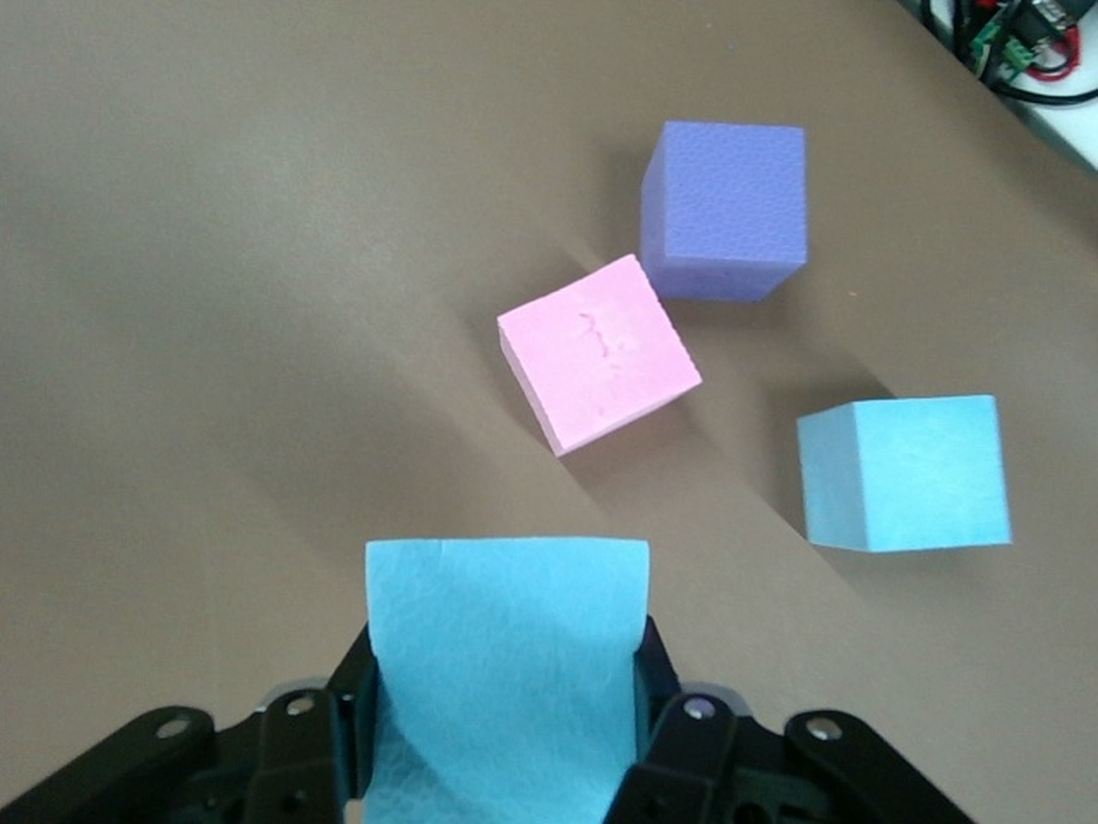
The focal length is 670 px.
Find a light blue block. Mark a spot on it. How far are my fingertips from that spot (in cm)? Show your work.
Where the fingertips would meet: at (512, 671), depth ~ 16.4 cm
Light blue block: at (508, 663), depth ~ 12.7 cm
Ahead = object depth - fingertip depth = 12.7 - 16.4 = -3.7 cm
Right of the fingertips ~ 0.2 cm
Down from the fingertips ~ -1.5 cm
Total distance = sqrt(ahead**2 + right**2 + down**2) = sqrt((-3.7)**2 + 0.2**2 + (-1.5)**2) = 4.0 cm
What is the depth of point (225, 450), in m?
0.316
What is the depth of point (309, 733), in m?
0.106
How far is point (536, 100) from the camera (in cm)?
34.2
